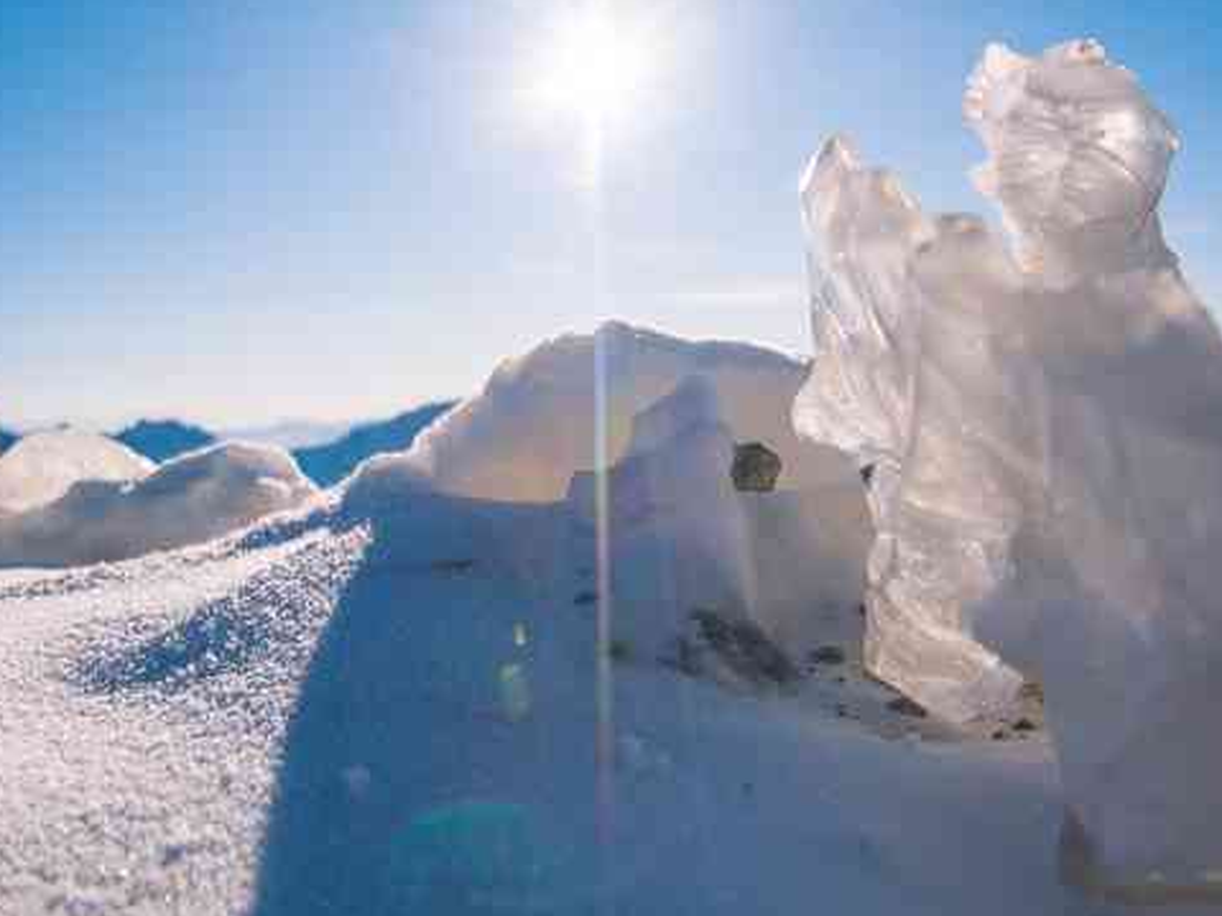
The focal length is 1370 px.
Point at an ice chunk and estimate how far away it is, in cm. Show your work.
Pixel: (590, 401)
Edges: (360, 473), (799, 386)
Span in pixels = sqrt((799 - 360)^2 + (473 - 386)^2) = 448 px
Real span: about 24.0 cm
Depth = focal length * real span / span in pixels = 1370 * 24.0 / 448 = 73.4 cm
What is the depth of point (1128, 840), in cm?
42.5
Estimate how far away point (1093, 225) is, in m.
0.531
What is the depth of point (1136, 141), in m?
0.531
